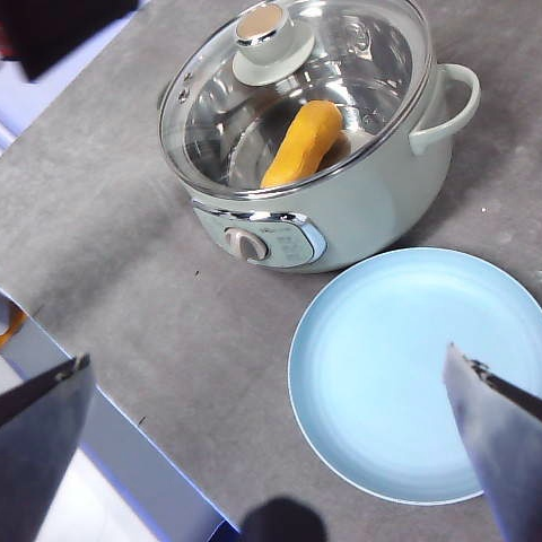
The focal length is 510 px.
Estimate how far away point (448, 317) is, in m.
0.414
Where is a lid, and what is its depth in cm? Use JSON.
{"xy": [357, 55], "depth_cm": 48.3}
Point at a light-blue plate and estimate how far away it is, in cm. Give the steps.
Location: (372, 409)
Opposite edges: (333, 470), (503, 272)
Apparent size = sqrt((503 - 333)^2 + (470 - 272)^2) = 261 px
Real size: about 20.0 cm
Depth = focal length * real size / apparent size = 510 * 20.0 / 261 = 39.1 cm
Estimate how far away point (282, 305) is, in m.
0.486
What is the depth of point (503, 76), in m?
0.523
